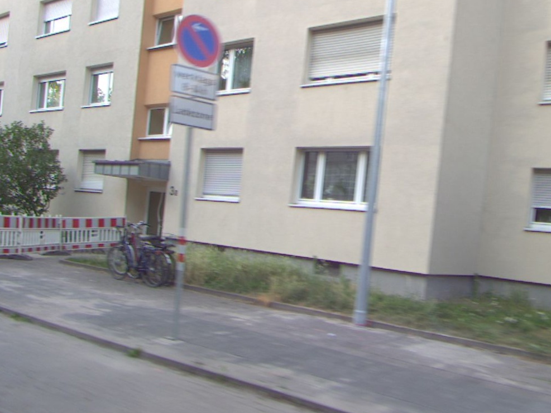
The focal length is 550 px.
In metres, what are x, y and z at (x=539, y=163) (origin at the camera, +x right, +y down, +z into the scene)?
(5.94, -0.96, 11.90)

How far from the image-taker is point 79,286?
10.6m

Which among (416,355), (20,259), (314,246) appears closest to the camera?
(416,355)

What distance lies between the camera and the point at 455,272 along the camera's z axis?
38.7 ft

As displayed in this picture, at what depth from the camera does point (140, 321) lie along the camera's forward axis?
778cm

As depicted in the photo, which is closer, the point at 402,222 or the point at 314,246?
the point at 402,222

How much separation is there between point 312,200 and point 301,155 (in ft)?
3.76

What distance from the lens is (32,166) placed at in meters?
18.4

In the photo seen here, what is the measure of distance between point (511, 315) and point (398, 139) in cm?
425

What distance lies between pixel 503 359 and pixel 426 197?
456 centimetres

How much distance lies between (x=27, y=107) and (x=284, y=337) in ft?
63.2

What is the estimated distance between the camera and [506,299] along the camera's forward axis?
10.7 meters

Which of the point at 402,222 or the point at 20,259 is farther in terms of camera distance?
the point at 20,259

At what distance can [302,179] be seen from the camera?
13.7 meters

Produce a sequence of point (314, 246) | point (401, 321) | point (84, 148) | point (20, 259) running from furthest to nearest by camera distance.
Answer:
point (84, 148)
point (20, 259)
point (314, 246)
point (401, 321)

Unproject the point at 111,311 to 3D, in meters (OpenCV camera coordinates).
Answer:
(-2.43, 1.52, 8.53)

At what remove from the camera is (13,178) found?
59.1 feet

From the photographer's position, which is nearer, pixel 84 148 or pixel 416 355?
pixel 416 355

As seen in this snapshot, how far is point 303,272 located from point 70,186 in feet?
38.7

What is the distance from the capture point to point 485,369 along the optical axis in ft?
20.8

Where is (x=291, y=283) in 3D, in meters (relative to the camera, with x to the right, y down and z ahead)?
(0.32, 1.43, 10.54)

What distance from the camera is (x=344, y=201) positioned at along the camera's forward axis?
1312 cm

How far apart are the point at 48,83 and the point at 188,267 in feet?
46.0
